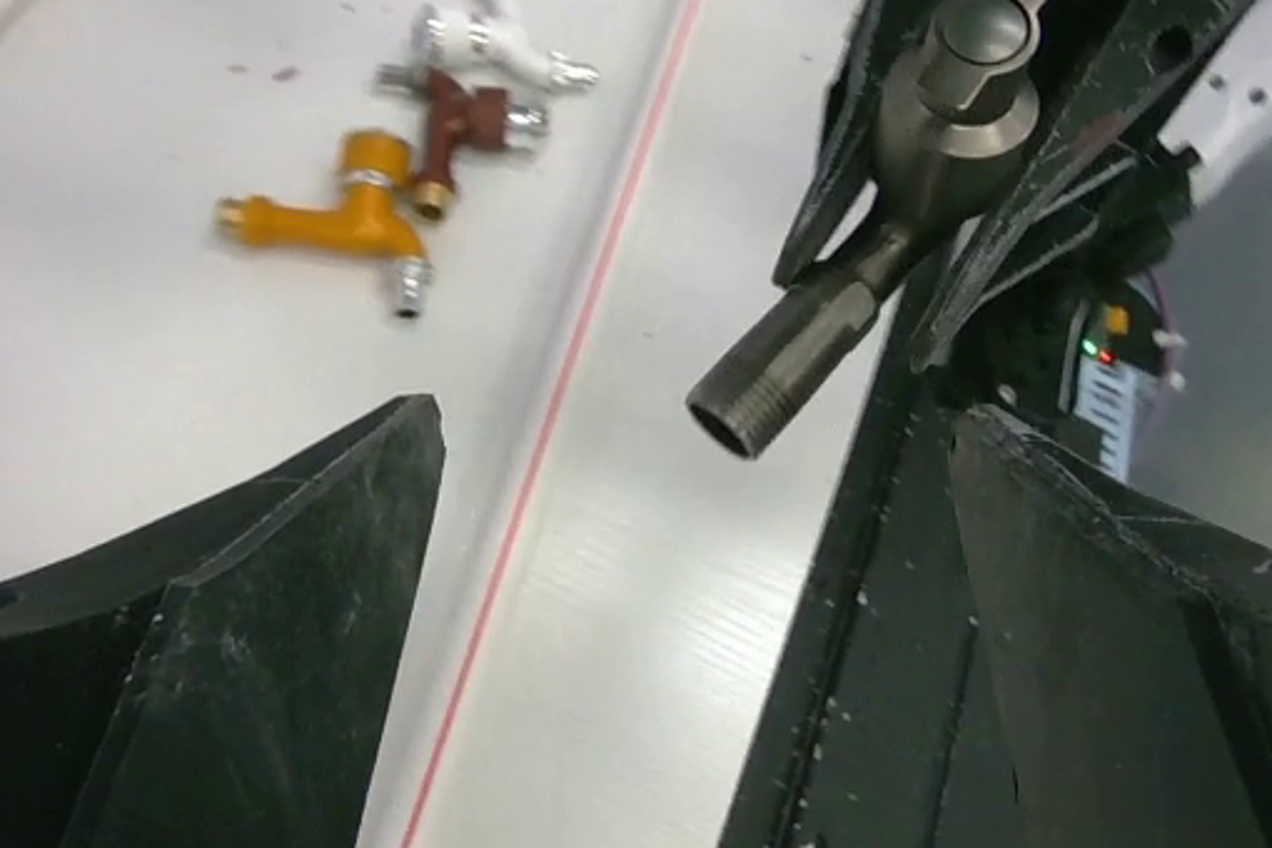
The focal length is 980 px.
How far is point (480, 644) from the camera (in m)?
0.434
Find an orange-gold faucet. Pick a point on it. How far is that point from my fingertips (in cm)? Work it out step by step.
Where the fingertips would meet: pixel (689, 431), depth: about 14.9 cm
Orange-gold faucet: pixel (375, 165), depth: about 52.1 cm
Ahead = object depth - fingertip depth = 52.1 - 14.9 = 37.2 cm
Right of the fingertips: about -16.6 cm
Down from the fingertips: about -9.4 cm
Straight-line distance = sqrt(ahead^2 + right^2 + down^2) = sqrt(37.2^2 + (-16.6)^2 + (-9.4)^2) = 41.8 cm
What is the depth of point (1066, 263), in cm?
54.4
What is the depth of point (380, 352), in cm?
50.0
